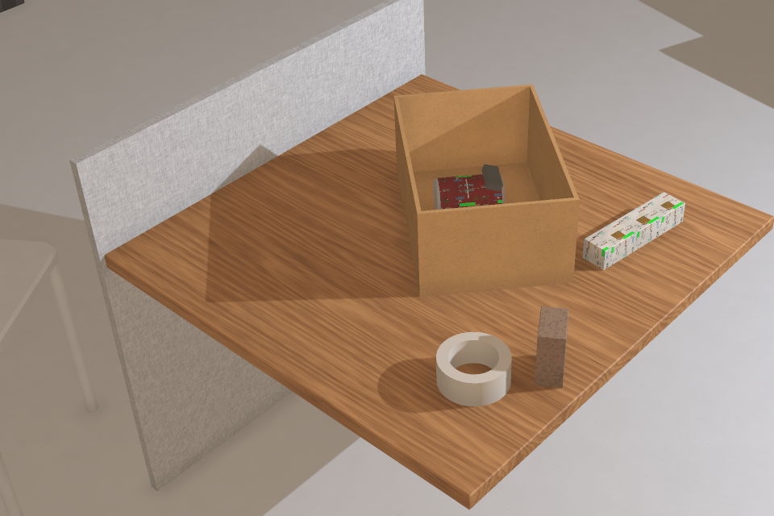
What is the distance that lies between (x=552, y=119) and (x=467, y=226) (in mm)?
1799

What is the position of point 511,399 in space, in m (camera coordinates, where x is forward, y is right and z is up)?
(1.698, 0.186, -0.212)

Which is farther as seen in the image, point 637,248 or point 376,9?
point 376,9

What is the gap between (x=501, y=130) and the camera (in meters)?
2.152

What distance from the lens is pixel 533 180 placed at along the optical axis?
2.152 m

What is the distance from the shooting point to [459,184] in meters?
2.039

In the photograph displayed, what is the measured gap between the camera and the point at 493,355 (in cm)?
173.1

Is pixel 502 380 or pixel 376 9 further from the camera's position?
pixel 376 9

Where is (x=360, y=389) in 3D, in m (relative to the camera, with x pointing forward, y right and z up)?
(1.727, -0.040, -0.201)

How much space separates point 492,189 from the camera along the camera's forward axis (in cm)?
203.1

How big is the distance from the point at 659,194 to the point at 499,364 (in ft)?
1.779

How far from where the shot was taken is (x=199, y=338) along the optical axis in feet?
7.569

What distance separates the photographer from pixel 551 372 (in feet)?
5.562

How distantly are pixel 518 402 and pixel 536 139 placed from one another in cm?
58.9

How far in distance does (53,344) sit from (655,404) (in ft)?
4.745

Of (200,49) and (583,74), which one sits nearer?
(583,74)

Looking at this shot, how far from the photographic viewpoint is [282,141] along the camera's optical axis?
225.7cm
